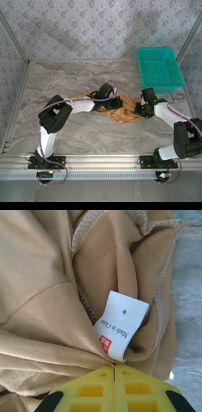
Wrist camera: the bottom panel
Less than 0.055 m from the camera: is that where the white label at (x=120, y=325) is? no
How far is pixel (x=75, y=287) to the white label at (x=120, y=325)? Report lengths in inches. I get 1.3 in.
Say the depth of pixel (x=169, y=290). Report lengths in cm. Around 9.7 cm.
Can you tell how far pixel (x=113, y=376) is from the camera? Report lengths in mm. Depth: 76 mm.
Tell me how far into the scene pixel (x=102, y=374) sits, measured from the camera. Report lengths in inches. Roughly 3.1 in.
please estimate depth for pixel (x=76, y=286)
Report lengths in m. Estimated at 0.095 m.
